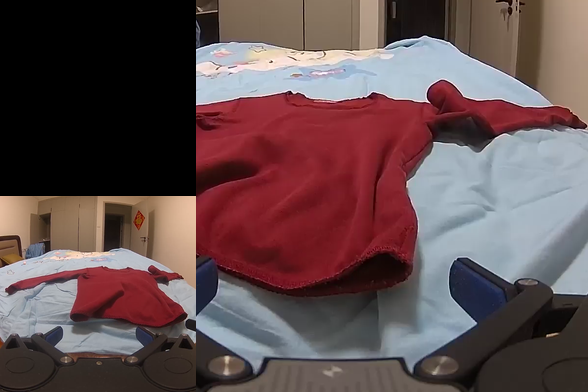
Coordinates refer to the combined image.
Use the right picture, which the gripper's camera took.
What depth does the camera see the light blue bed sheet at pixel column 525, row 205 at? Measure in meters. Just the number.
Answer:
0.39
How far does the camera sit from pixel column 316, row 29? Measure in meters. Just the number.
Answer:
2.88
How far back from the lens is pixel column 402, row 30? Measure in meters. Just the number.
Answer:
4.17
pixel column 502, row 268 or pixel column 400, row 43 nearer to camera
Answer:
pixel column 502, row 268
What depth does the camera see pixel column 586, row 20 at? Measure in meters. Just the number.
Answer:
1.80
